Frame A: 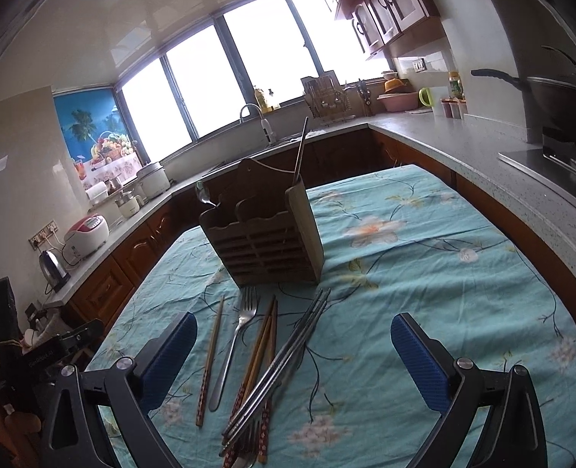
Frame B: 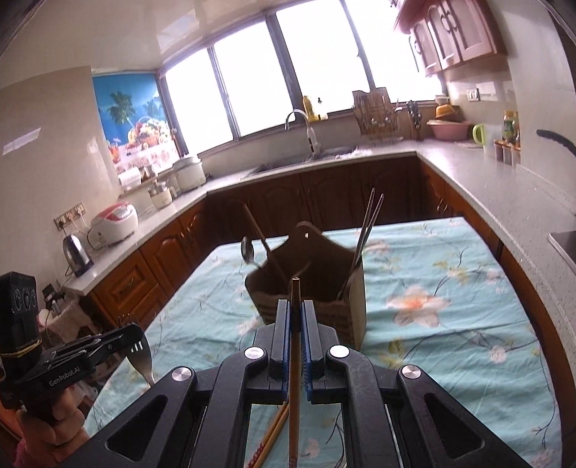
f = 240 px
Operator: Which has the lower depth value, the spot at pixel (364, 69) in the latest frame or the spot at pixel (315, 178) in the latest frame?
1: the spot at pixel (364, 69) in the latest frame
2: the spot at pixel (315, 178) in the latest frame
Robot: 2
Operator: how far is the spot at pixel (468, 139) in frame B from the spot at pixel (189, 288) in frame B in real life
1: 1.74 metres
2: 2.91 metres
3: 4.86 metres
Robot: 1
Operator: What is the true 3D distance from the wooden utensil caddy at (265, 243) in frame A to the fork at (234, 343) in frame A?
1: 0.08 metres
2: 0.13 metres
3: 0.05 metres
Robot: 2
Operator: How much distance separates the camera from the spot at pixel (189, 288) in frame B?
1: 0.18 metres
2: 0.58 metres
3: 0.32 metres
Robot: 2
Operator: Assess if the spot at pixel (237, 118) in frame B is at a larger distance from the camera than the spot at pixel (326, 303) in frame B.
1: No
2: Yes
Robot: 2
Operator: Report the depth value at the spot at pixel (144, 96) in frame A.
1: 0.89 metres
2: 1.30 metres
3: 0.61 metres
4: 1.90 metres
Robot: 4
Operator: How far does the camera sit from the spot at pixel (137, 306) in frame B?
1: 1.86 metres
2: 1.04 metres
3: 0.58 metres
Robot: 2
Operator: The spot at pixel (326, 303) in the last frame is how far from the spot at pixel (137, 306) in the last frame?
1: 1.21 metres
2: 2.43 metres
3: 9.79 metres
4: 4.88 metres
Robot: 1
